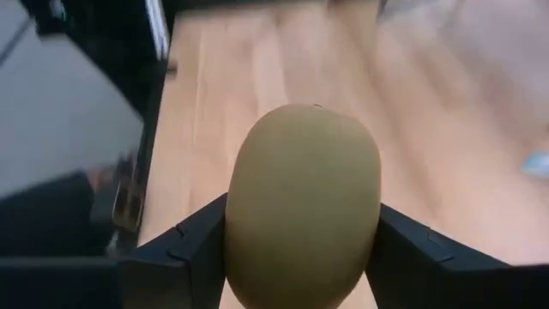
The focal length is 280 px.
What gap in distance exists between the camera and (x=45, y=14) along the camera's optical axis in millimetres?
538

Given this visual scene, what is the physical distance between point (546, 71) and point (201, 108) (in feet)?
1.595

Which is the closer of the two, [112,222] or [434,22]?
[112,222]

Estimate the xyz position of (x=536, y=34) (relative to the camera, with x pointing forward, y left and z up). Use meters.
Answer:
(0.420, -0.403, 0.184)

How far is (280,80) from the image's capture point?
427 millimetres

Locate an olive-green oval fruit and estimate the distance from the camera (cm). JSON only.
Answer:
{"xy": [302, 163], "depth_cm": 7.5}

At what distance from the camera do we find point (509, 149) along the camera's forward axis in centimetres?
32.1

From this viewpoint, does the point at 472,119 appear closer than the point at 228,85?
Yes

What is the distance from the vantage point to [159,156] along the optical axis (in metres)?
0.373

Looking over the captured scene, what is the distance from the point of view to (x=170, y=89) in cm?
44.5

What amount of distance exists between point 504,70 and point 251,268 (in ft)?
1.581

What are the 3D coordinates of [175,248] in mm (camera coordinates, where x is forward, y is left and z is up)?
(63, 22, -21)

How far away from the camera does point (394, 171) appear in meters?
0.323

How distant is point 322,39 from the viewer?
47.1 cm

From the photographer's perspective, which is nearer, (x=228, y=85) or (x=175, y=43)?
(x=228, y=85)

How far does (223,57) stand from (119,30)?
10.62 inches

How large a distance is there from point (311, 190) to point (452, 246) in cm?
3.5

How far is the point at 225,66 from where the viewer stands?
460 millimetres
